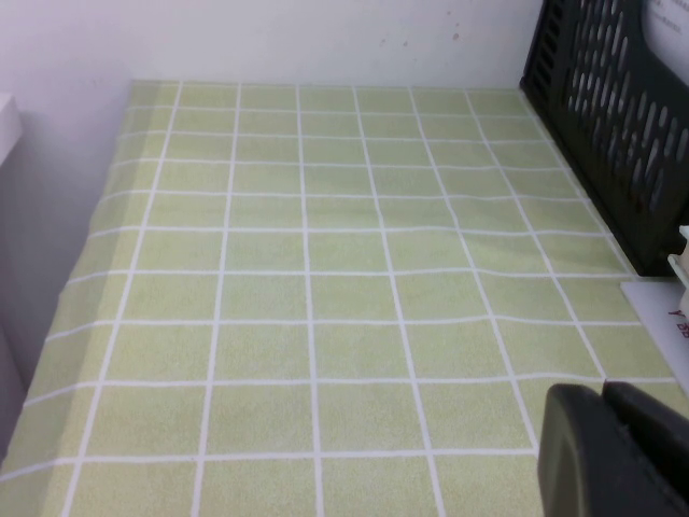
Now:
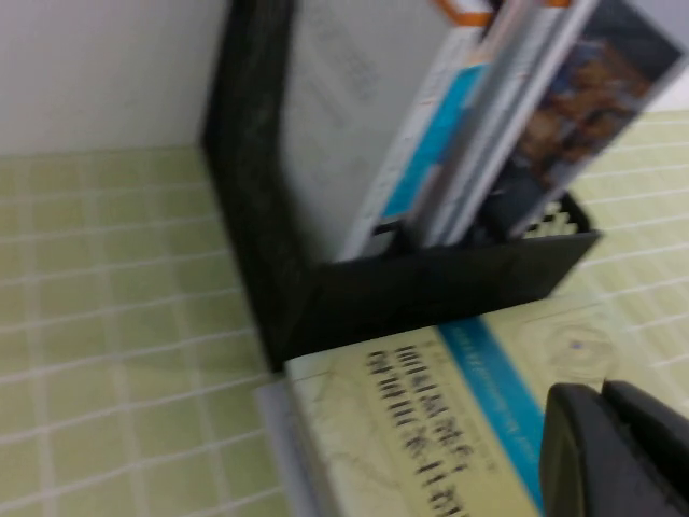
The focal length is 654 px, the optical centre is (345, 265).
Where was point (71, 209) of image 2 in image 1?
[402, 124]
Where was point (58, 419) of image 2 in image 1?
[404, 271]
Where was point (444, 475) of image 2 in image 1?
out of view
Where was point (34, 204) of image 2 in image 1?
[369, 117]
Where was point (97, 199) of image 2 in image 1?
[426, 119]
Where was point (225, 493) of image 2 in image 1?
[604, 370]
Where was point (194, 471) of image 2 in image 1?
[561, 342]
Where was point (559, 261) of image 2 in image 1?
out of view
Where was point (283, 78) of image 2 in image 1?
out of view
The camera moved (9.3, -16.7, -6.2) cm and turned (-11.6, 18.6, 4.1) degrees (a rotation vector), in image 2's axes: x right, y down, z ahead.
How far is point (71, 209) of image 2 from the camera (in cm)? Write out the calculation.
Match in image 1: (402, 124)
Lens distortion: small
With the camera's turn undone = (402, 124) rotated by (11.6, -18.6, -4.1) degrees = (166, -27)
Shift in y = -27 - 209 = -236 px
Pixels from centre = -27 - 265 = -292 px
Depth = (focal length × move down - pixels from centre × move ahead) / shift = (654 × (-16.7) - (-292) × (-6.2)) / (-236) = (-10921.8 - 1810.4) / (-236) = -12732.2 / (-236) = 54.0 cm
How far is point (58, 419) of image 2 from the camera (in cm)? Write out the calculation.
Match in image 1: (404, 271)
Lens distortion: small
With the camera's turn undone = (404, 271) rotated by (11.6, -18.6, -4.1) degrees = (182, 138)
Shift in y = 138 - 419 = -281 px
Pixels from centre = 138 - 265 = -127 px
Depth = (focal length × move down - pixels from centre × move ahead) / shift = (654 × (-16.7) - (-127) × (-6.2)) / (-281) = (-10921.8 - 787.4) / (-281) = -11709.2 / (-281) = 41.7 cm
